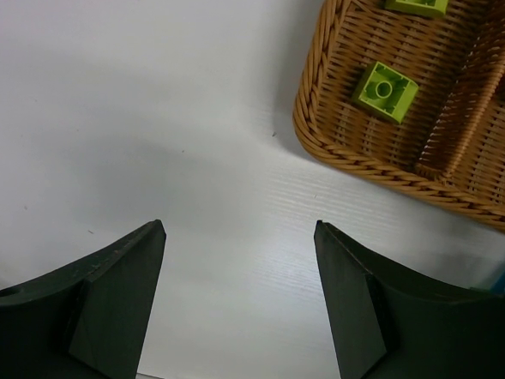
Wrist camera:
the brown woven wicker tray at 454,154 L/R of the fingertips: right
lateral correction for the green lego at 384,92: right
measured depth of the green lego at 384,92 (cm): 26.5
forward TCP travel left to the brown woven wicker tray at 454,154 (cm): 8.9
